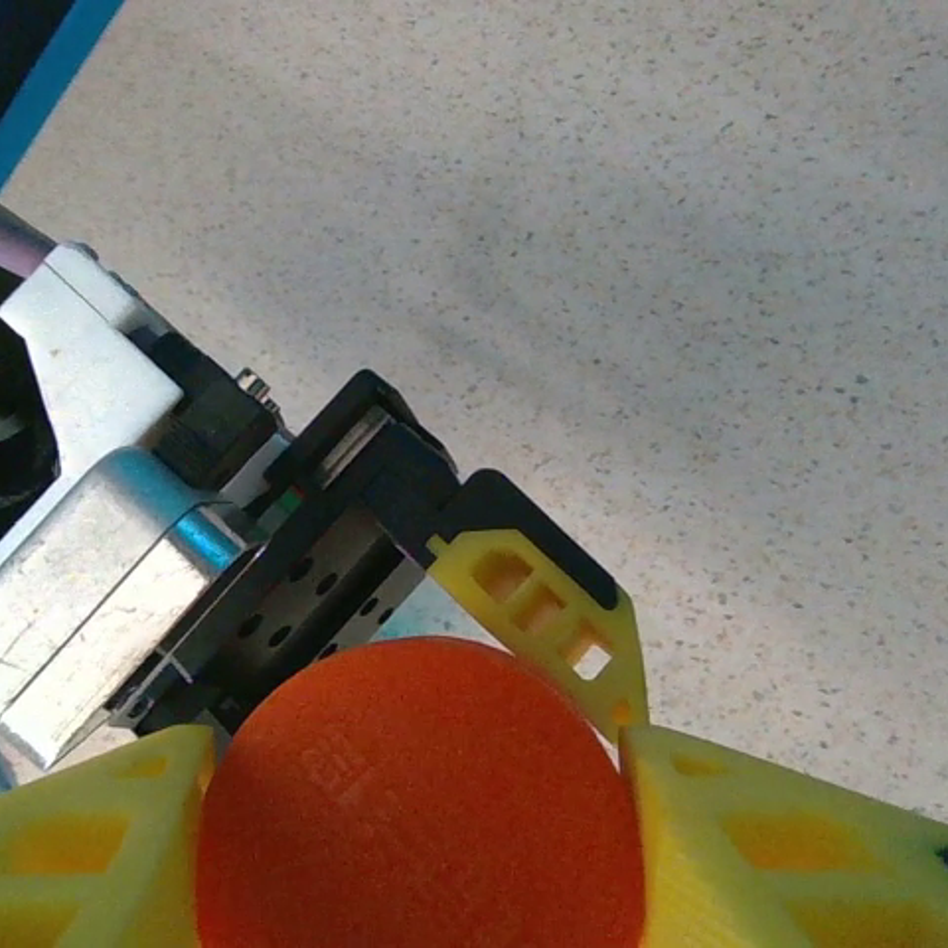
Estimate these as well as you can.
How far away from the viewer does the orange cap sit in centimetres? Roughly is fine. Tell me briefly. Around 8 centimeters.
